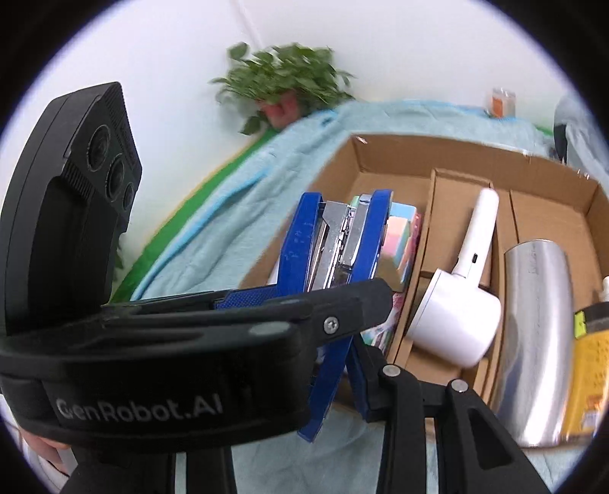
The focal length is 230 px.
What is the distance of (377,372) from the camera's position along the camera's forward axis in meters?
0.078

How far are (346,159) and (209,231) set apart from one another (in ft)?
0.763

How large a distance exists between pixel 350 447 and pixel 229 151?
0.793m

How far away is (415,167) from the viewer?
0.950ft

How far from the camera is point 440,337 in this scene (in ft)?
0.376

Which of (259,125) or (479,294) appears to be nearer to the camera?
(479,294)

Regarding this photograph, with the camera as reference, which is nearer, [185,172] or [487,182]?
[487,182]

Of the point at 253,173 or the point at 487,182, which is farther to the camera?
the point at 253,173

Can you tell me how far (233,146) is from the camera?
2.224 ft

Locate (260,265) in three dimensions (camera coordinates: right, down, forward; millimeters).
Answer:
(-39, 0, 196)

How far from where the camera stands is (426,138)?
24.9cm

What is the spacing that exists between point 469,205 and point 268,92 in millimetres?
612

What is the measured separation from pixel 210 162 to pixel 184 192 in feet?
0.415

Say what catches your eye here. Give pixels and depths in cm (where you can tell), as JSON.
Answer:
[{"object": "potted plant", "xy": [285, 87], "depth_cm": 50.3}, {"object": "box", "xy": [419, 152], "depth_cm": 27.0}, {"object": "silver cylinder", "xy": [541, 323]}]

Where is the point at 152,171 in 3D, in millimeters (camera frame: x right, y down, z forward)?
(-413, -252, 492)

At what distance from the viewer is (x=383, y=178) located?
0.316 meters

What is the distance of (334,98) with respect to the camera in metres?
0.592

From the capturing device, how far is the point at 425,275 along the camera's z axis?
16.9 cm
